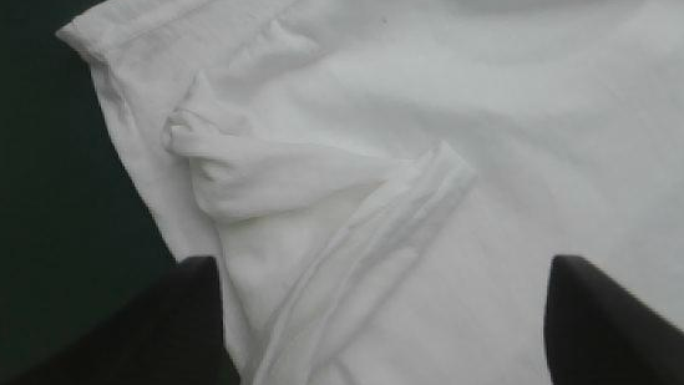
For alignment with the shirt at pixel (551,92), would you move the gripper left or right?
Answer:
right
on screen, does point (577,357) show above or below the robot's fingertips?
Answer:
below
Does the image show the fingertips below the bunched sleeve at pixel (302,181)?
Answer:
yes
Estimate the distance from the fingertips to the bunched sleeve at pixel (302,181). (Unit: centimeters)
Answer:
15.4 centimeters
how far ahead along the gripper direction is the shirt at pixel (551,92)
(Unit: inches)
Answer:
7.2 inches
